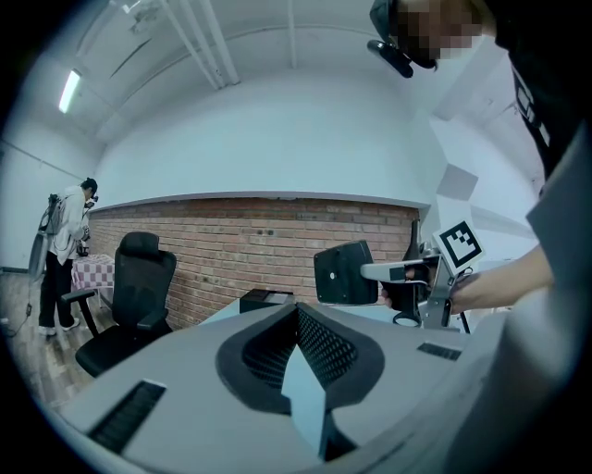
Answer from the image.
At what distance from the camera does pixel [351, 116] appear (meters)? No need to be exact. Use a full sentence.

The distance between the lens and pixel [351, 116] is 0.82 meters.

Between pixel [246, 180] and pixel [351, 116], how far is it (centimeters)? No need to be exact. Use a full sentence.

The distance from pixel [351, 116] to pixel [246, 180] is 91 centimeters.

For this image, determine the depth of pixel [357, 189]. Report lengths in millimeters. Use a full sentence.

The depth of pixel [357, 189] is 741 millimeters.

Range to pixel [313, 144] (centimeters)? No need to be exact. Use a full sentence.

The distance from the camera to pixel [313, 144] is 79 centimeters.

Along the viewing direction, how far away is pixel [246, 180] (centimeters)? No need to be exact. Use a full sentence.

The z-distance from the camera to pixel [246, 180] is 78 centimeters.

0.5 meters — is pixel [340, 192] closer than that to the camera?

No.

